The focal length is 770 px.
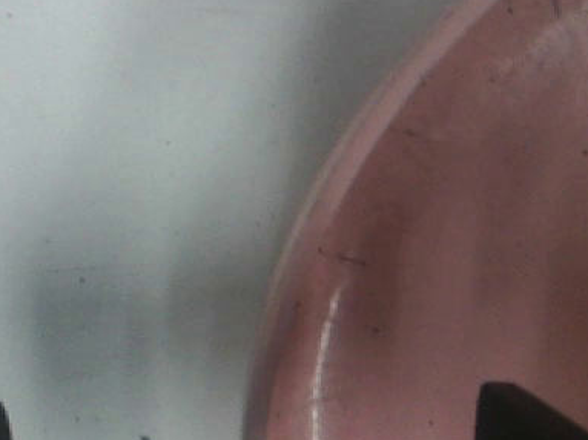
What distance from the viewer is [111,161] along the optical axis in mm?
140

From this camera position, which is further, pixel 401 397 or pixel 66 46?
pixel 401 397

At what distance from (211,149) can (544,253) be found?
68 millimetres

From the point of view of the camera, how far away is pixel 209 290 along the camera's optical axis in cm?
15.0

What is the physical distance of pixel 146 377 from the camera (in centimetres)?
15.1

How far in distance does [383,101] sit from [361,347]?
0.05 metres

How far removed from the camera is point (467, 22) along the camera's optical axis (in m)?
0.14

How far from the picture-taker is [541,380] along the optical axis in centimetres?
16.1

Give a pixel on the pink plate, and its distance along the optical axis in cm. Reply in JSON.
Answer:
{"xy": [475, 213], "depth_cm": 15.0}

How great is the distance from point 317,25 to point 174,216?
0.145 feet

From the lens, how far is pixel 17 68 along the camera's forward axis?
0.13 metres

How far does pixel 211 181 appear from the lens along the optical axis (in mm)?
145

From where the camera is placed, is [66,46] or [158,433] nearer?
[66,46]

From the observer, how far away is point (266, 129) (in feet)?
0.48

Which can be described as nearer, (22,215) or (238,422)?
(22,215)

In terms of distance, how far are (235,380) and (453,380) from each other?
0.144ft

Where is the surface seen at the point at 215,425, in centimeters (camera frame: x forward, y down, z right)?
(15.7, 4.3, -1.6)

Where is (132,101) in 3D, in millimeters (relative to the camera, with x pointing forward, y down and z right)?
(138, -21, -29)
